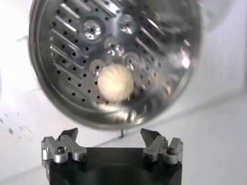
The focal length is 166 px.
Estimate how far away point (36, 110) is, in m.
0.483
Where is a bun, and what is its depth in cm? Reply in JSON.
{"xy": [114, 82], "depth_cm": 34.7}
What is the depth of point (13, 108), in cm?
46.2
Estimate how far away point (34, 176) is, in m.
0.522
